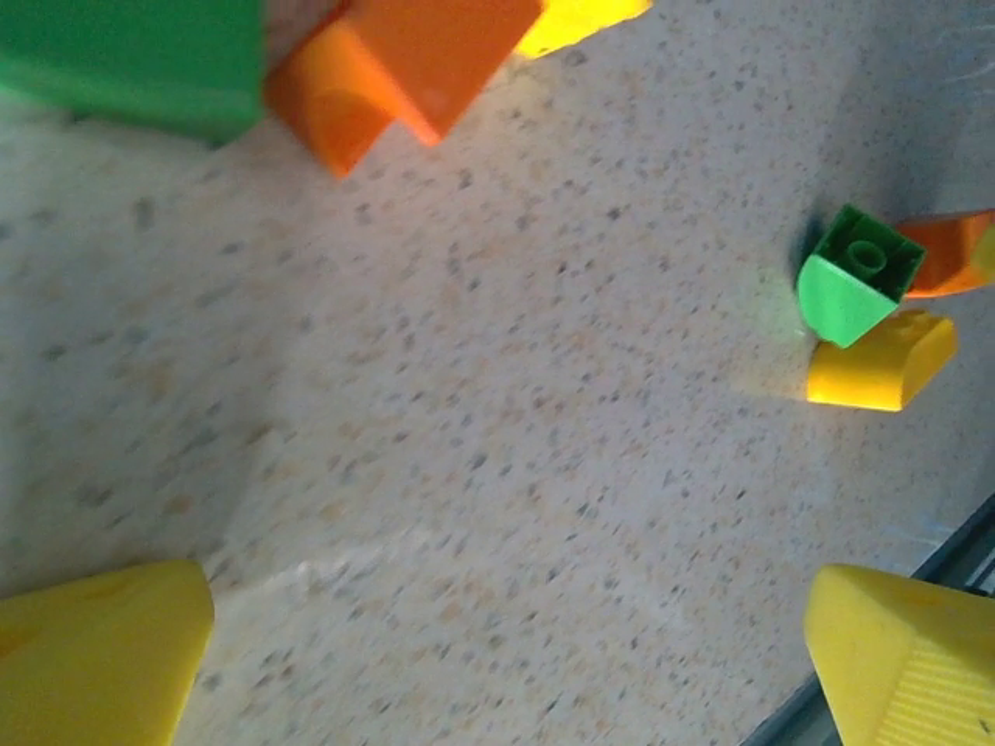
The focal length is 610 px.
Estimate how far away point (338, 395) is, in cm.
10.9
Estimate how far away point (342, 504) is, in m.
0.112
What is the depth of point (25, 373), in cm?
8.0
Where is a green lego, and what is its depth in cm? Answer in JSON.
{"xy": [858, 272], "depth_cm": 20.4}
